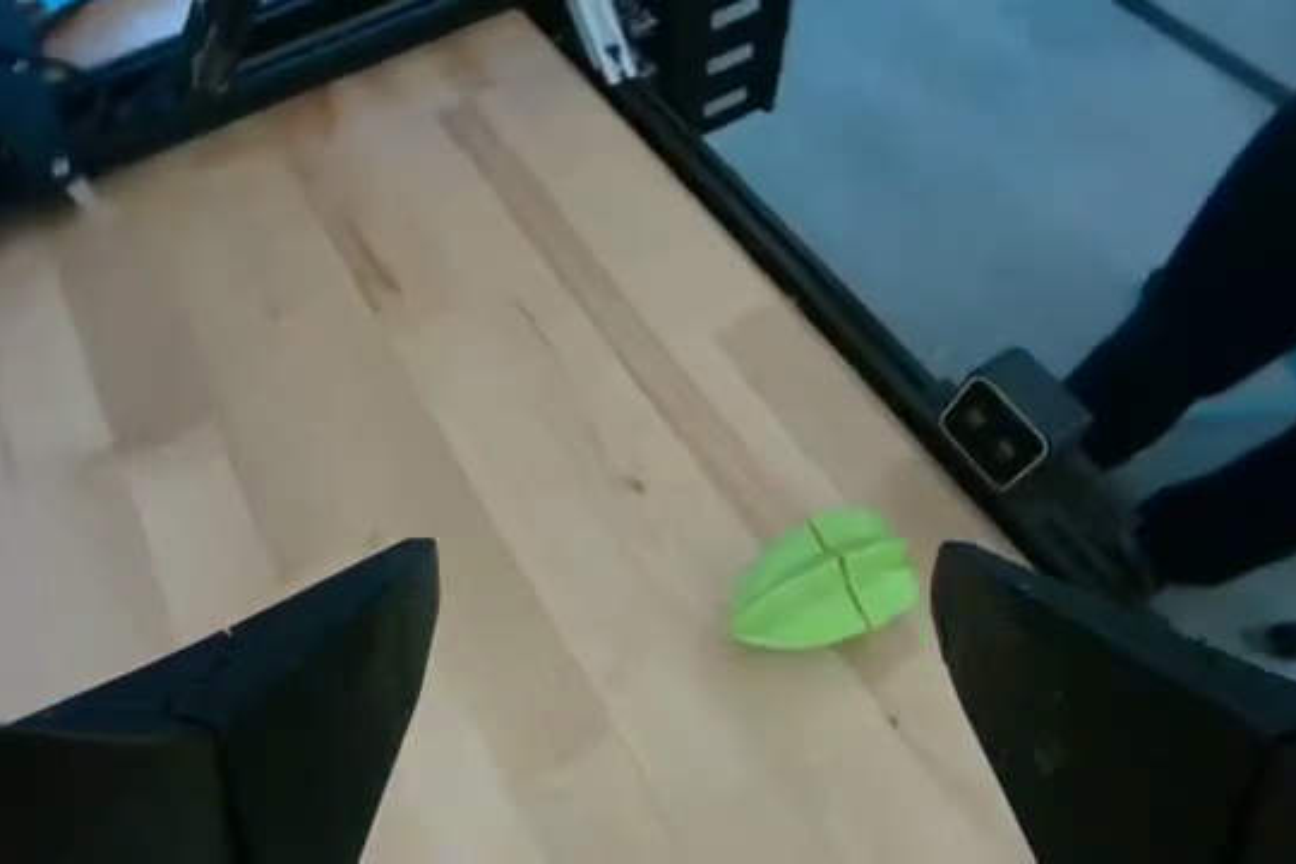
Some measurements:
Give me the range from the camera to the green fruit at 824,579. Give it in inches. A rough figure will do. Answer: 12 inches from the camera.
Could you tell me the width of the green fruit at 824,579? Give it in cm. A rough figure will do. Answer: Maybe 5 centimeters.
